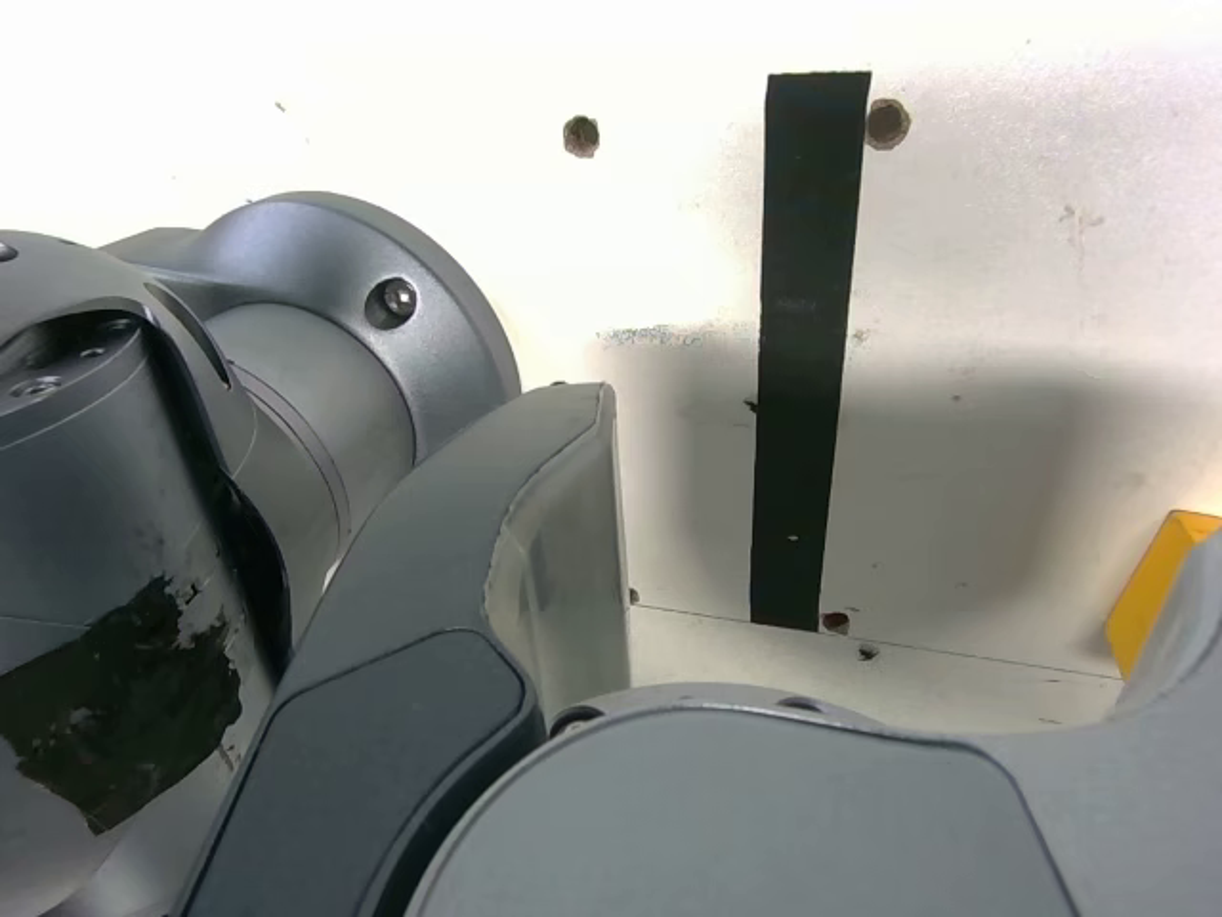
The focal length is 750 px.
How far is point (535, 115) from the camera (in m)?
0.17
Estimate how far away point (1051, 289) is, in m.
0.16
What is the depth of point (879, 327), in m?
0.17
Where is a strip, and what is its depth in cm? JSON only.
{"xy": [806, 344], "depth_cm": 17.7}
